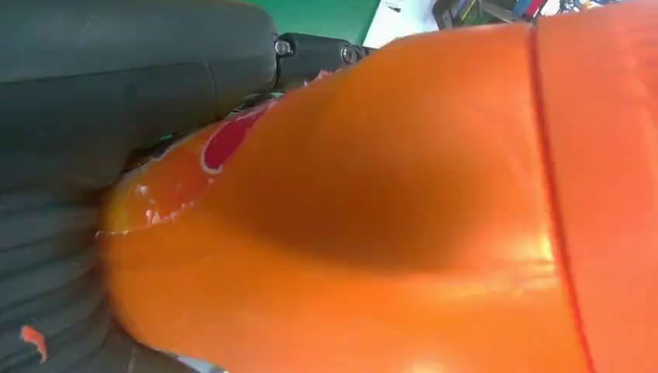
How far from the camera would you say the spot at <356, 22> is (metres)? Just the number.
Answer:
0.593
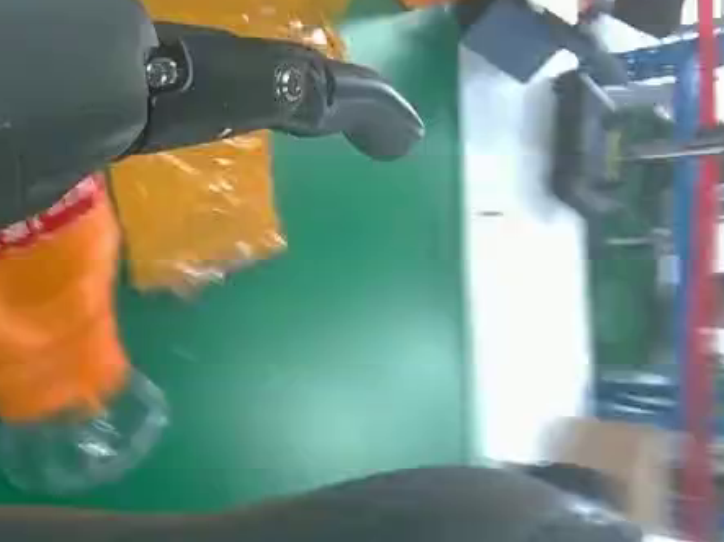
How far from the camera would you say the spot at <160, 173> is (metres)? Just the number.
Answer:
0.299
